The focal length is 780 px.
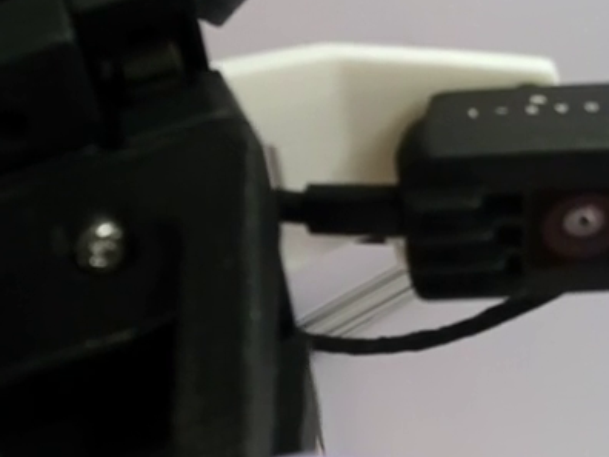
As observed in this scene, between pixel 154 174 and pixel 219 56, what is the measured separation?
615mm

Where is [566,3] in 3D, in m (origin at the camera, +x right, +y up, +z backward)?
(0.252, 0.216, -0.720)

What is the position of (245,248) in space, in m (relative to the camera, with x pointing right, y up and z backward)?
(-0.007, -0.002, -0.097)

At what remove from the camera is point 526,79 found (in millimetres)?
137

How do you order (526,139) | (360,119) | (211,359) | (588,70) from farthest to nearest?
1. (588,70)
2. (360,119)
3. (526,139)
4. (211,359)

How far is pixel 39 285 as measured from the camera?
0.326ft

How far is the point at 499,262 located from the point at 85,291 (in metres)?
0.072

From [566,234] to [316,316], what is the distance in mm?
839

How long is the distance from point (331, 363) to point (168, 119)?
2.831 feet

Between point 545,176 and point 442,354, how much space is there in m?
0.762

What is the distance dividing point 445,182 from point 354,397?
80.0 cm

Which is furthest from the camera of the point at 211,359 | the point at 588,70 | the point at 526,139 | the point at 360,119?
the point at 588,70

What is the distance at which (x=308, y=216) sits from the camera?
0.143m

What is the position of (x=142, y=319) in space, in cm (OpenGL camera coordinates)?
(-2.2, -1.2, -10.3)

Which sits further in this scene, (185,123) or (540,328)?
(540,328)

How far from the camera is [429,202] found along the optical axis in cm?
12.7

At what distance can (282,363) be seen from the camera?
132mm

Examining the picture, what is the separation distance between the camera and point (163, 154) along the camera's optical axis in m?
0.101

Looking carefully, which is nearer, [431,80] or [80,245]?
[80,245]

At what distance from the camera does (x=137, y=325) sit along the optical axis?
103 mm

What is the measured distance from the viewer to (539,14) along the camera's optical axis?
2.376 feet

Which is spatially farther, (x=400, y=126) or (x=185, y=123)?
(x=400, y=126)

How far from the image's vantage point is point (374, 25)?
0.703 meters
